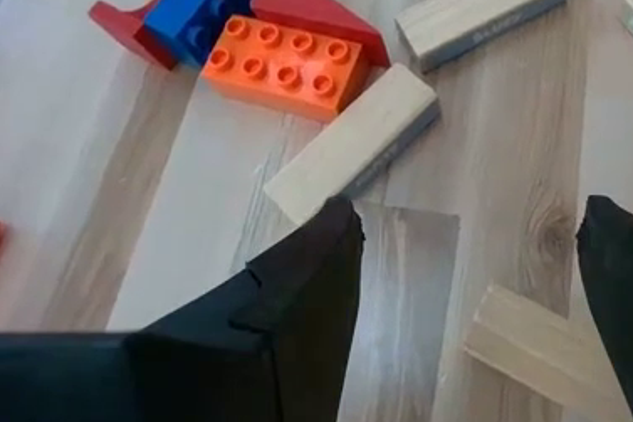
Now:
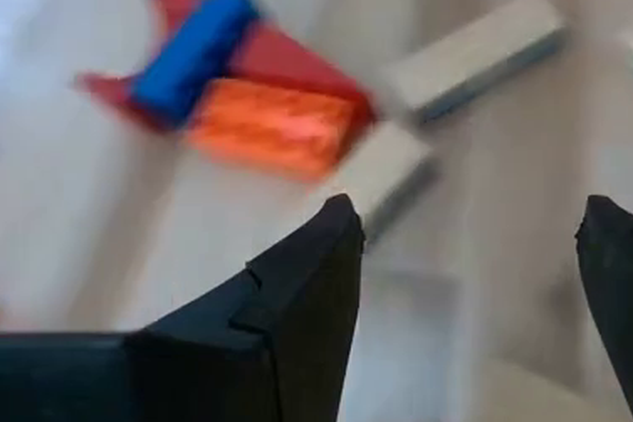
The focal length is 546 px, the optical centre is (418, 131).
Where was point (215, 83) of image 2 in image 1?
[225, 19]
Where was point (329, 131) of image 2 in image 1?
[338, 73]
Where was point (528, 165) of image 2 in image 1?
[526, 113]
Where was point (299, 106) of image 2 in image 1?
[309, 47]
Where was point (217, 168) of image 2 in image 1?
[226, 104]
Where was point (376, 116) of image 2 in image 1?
[384, 60]
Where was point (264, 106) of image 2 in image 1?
[275, 45]
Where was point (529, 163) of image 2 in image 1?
[527, 112]
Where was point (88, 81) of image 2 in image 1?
[96, 12]
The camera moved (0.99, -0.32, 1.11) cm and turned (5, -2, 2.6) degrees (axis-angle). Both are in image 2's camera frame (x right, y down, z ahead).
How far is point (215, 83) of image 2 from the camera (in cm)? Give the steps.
Same point in image 1: (225, 19)
Lens distortion: small
Corrected for the turn = (225, 19) rotated by (-5, 2, -2.6) degrees = (245, 77)
Parallax in x = 245 − 215 = 30 px
Pixels from centre = 245 − 418 = -173 px
Depth = (focal length × move right − pixels from centre × move ahead) ÷ parallax = (546 × 0.99 − (-173) × 1.11) ÷ 30 = (540.54 − (-192.03)) ÷ 30 = 732.57 ÷ 30 = 24.4 cm
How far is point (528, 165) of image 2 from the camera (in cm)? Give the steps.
Same point in image 1: (526, 113)
Lens distortion: small
Corrected for the turn = (526, 113) rotated by (-5, 2, -2.6) degrees = (546, 155)
Parallax in x = 546 − 528 = 18 px
Pixels from centre = 546 − 418 = 128 px
Depth = (focal length × move right − pixels from centre × move ahead) ÷ parallax = (546 × 0.99 − 128 × 1.11) ÷ 18 = (540.54 − 142.08) ÷ 18 = 398.46 ÷ 18 = 22.1 cm
